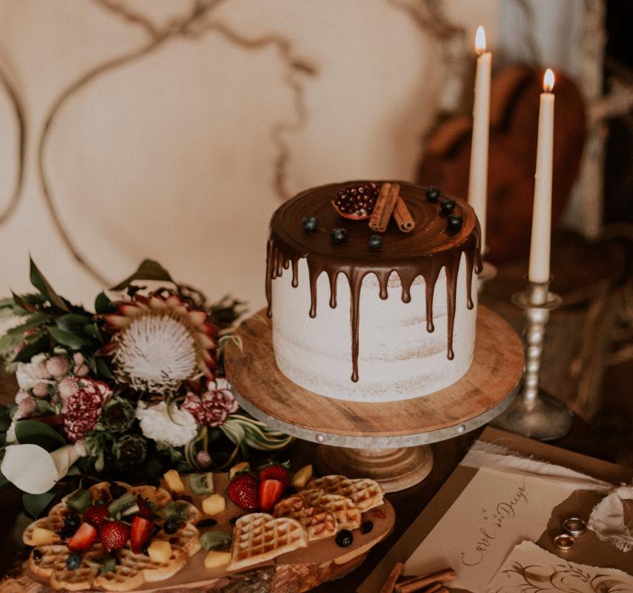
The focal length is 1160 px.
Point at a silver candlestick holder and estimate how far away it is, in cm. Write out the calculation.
Location: (531, 396)
Edges: (535, 282), (535, 438)
Span in pixels = 438 − 282 = 156 px
Actual span ≈ 17.4 cm
Depth = focal length × actual span / span in pixels = 1160 × 17.4 / 156 = 129.4 cm
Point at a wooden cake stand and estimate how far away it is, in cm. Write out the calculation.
Location: (378, 423)
Edges: (242, 405), (511, 401)
Span in pixels = √((511 − 242)² + (405 − 401)²) = 269 px
Actual span ≈ 26.5 cm
Depth = focal length × actual span / span in pixels = 1160 × 26.5 / 269 = 114.3 cm
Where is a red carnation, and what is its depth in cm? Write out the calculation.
Location: (84, 408)
Edges: (68, 439), (97, 381)
Span in pixels = √((97 − 68)² + (439 − 381)²) = 65 px
Actual span ≈ 6.7 cm
Depth = focal length × actual span / span in pixels = 1160 × 6.7 / 65 = 119.6 cm
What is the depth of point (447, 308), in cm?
111.0
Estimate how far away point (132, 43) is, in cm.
162.6
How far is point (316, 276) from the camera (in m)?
1.08
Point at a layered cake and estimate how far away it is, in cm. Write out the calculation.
Location: (373, 293)
Edges: (272, 219), (469, 364)
Span in pixels = √((469 − 272)² + (364 − 219)²) = 245 px
Actual span ≈ 23.5 cm
Depth = focal length × actual span / span in pixels = 1160 × 23.5 / 245 = 111.3 cm
